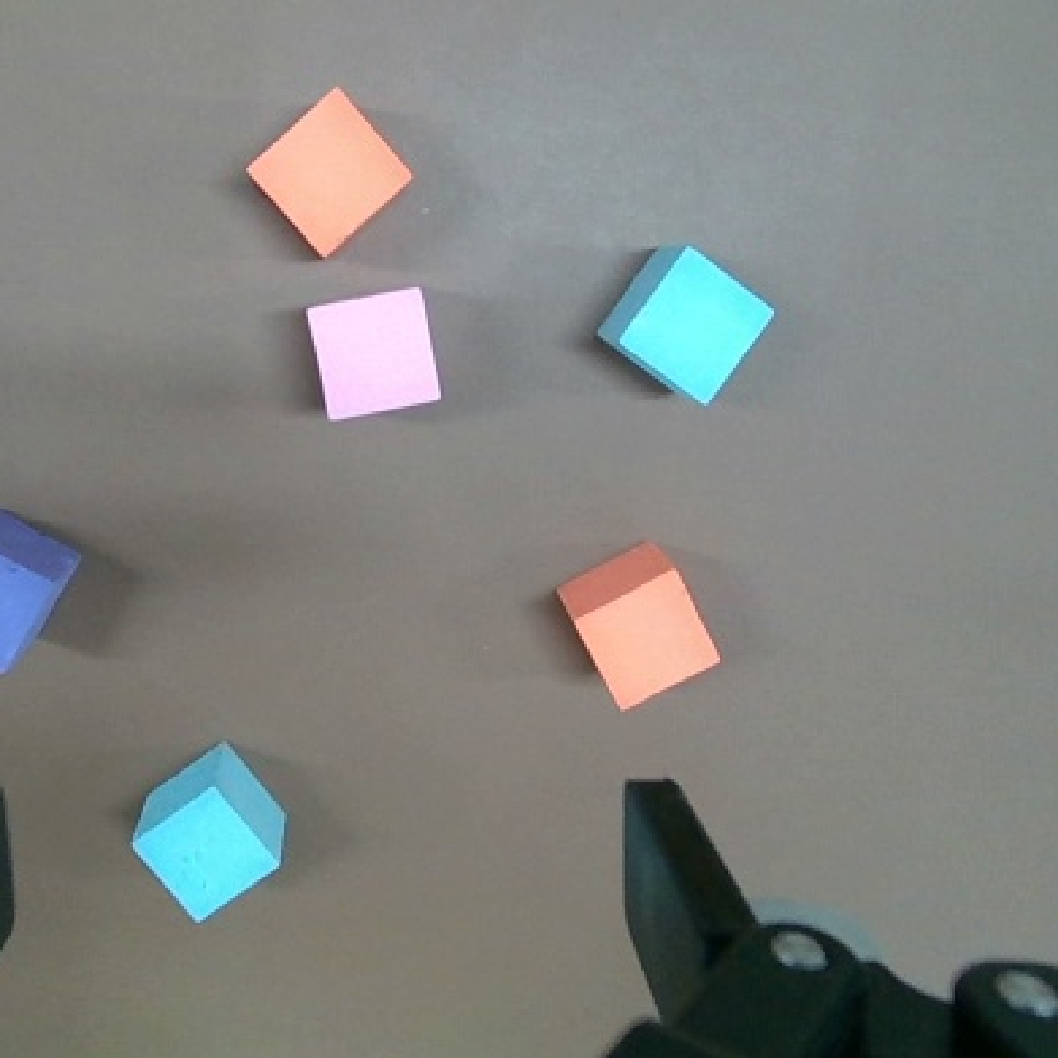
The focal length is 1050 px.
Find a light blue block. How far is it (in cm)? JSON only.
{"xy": [209, 826], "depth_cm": 57.5}
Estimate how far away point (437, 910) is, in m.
0.649
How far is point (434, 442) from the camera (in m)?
0.604
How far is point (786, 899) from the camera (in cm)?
65.1
